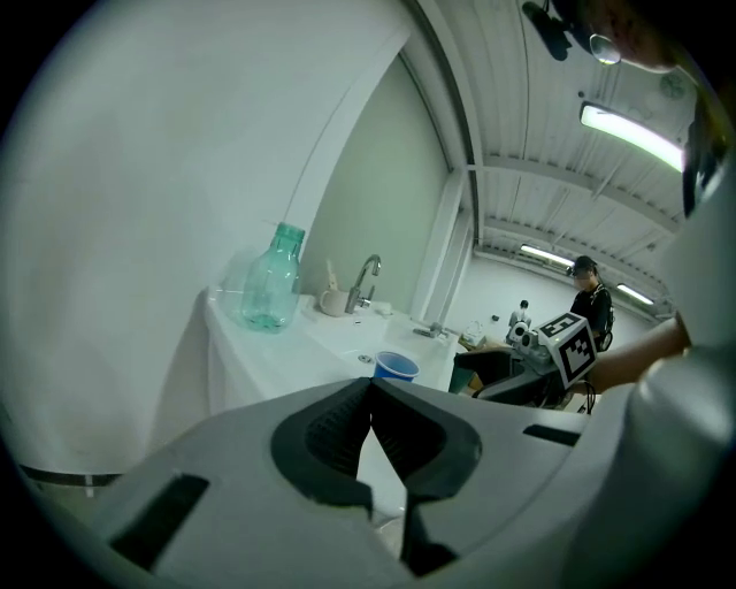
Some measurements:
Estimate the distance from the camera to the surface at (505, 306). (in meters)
3.50
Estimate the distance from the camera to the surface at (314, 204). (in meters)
0.50
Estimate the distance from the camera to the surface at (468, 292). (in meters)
3.86
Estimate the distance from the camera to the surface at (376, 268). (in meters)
0.60
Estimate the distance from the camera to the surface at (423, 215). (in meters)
1.50
